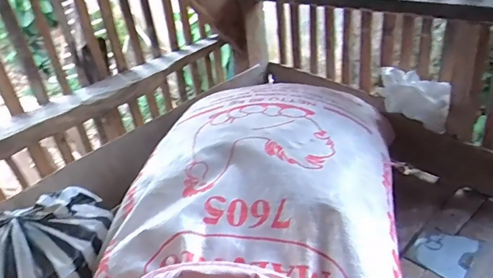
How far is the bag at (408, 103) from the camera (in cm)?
96.0
